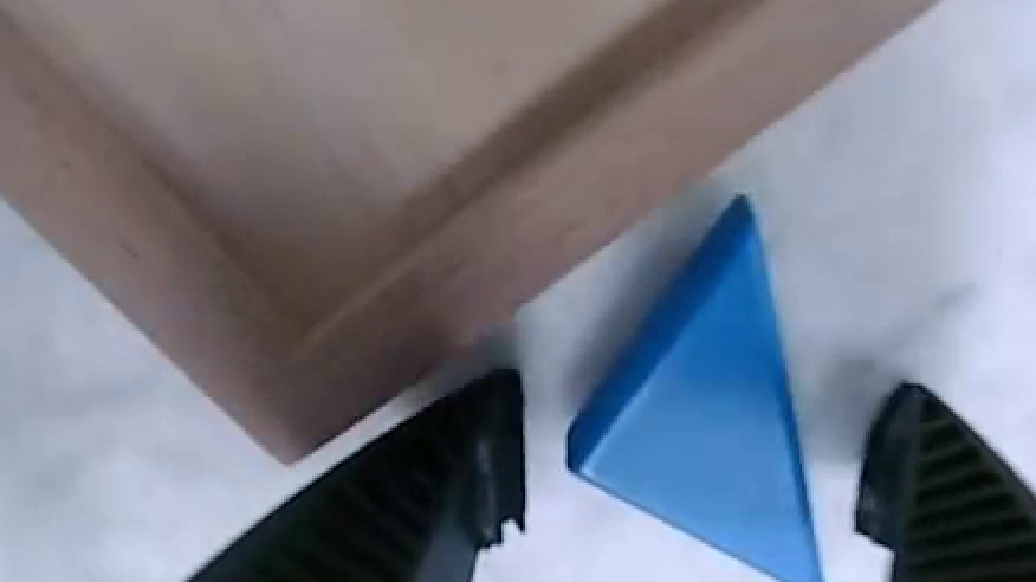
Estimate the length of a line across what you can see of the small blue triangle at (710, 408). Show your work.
Physical span ~ 2.5 cm
Edges: (569, 433), (790, 395)
Span in pixels = sqrt((790 - 569)**2 + (433 - 395)**2) = 224 px
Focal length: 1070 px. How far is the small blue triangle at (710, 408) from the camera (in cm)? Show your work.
Distance = focal length * physical span / span in pixels = 1070 * 2.5 / 224 = 11.9 cm
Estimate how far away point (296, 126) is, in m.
0.110
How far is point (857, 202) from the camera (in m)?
0.120
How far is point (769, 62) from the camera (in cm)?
10.5
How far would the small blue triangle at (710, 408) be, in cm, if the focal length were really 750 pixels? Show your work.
Distance = focal length * physical span / span in pixels = 750 * 2.5 / 224 = 8.4 cm
